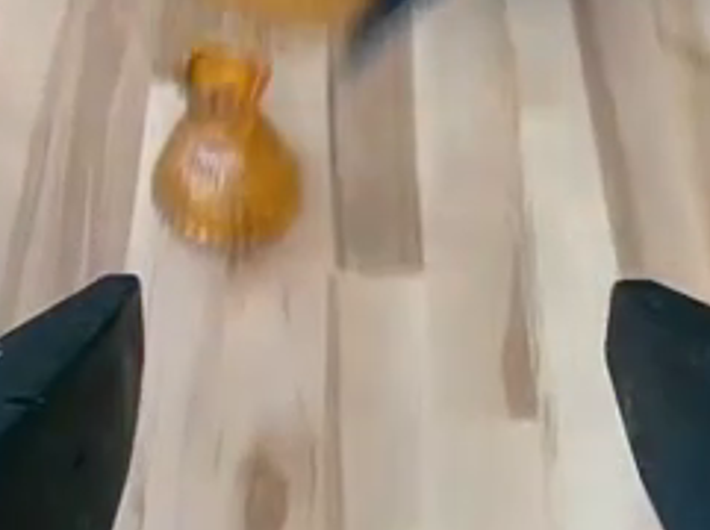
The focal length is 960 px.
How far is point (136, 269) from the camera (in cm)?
42.6
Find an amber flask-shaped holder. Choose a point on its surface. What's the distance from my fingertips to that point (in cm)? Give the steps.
Where the fingertips would meet: pixel (380, 340), depth ~ 11.0 cm
Amber flask-shaped holder: pixel (222, 166), depth ~ 41.5 cm
Forward = object depth - fingertip depth = 41.5 - 11.0 = 30.5 cm
Right of the fingertips ~ -4.0 cm
Down from the fingertips ~ -2.2 cm
Total distance = sqrt(forward**2 + right**2 + down**2) = sqrt(30.5**2 + (-4.0)**2 + (-2.2)**2) = 30.8 cm
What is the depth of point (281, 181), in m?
0.428
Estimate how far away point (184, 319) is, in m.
0.413
